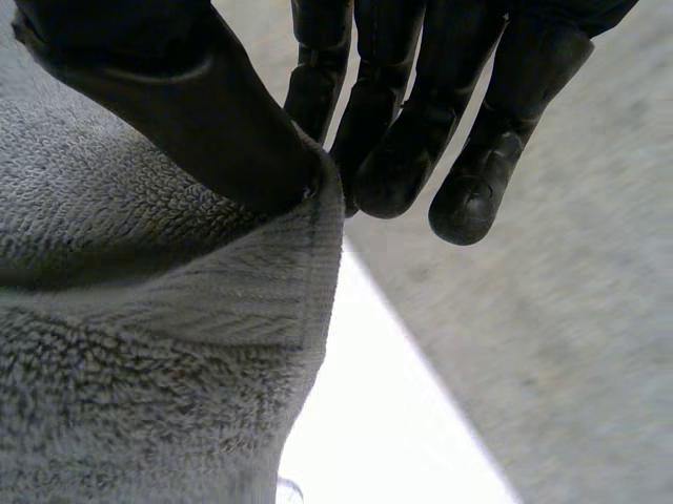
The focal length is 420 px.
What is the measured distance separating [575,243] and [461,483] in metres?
0.33

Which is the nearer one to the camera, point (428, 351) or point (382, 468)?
point (382, 468)

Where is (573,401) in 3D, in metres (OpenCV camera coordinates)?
(0.308, 0.196, 0.526)

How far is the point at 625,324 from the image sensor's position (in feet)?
1.62

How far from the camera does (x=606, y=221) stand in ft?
1.63

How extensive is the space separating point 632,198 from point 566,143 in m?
0.10

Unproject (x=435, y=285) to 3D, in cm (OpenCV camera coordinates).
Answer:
(15.1, 5.3, 60.7)

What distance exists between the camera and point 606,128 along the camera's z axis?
19.37 inches

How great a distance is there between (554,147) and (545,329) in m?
0.23

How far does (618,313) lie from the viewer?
496 millimetres

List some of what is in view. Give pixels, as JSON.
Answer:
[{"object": "towel", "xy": [159, 348]}]

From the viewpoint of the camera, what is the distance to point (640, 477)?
495 mm

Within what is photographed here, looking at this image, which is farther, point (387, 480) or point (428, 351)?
point (428, 351)

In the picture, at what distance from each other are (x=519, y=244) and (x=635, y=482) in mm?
317

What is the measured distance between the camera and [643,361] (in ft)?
1.60

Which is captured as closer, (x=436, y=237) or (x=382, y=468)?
(x=382, y=468)

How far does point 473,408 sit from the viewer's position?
589mm

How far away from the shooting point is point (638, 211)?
481 mm
